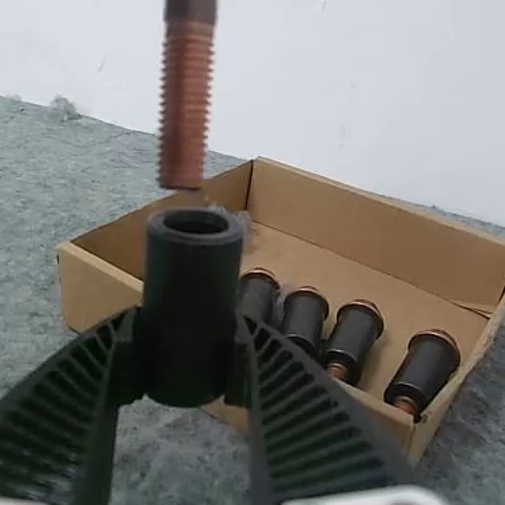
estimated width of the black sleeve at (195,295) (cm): 1.8
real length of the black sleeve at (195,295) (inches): 1.6
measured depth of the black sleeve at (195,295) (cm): 11.0
